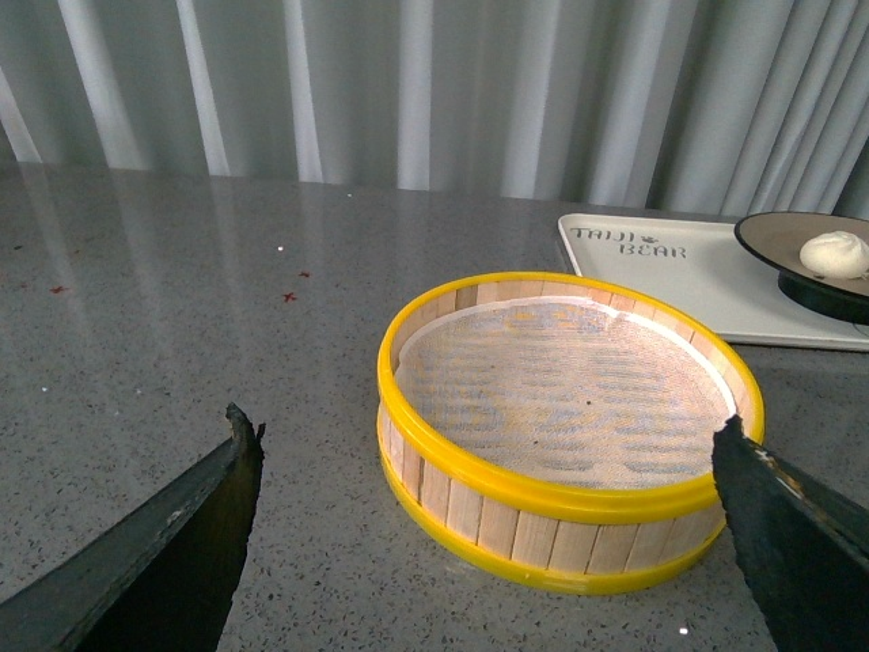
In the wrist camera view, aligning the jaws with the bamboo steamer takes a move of 4.4 centimeters right and 13.3 centimeters down.
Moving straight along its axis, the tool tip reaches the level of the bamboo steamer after 9.0 centimeters.
